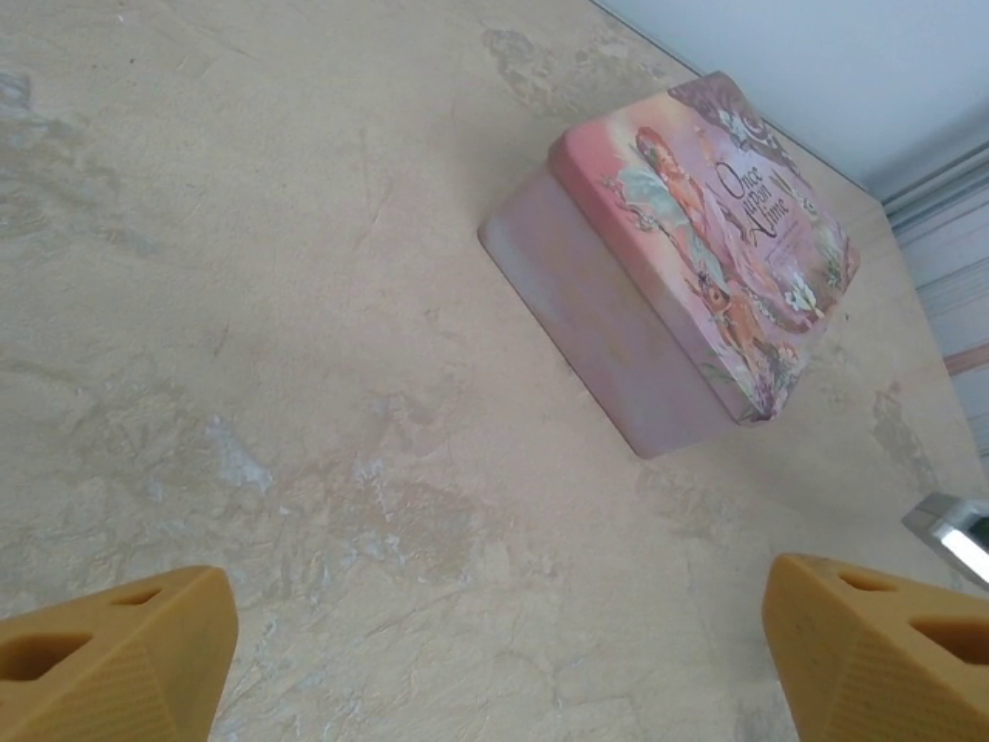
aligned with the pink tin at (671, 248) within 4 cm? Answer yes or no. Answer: no
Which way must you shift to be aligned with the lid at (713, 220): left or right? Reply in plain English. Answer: Measured against the claw, the lid at (713, 220) lies right.
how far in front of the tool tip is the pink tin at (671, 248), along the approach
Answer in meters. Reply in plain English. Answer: Counting only the direction the gripper points, the pink tin at (671, 248) is ahead of the jaw tips by 0.231 m.
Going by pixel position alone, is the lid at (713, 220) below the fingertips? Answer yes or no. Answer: No.
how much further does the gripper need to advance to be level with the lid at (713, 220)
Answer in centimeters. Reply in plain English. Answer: The forward offset of the lid at (713, 220) from the gripper's fingertips along the gripper's pointing direction is 27.7 cm.
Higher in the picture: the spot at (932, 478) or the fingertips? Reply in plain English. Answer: In the picture, the spot at (932, 478) appears higher than the fingertips.
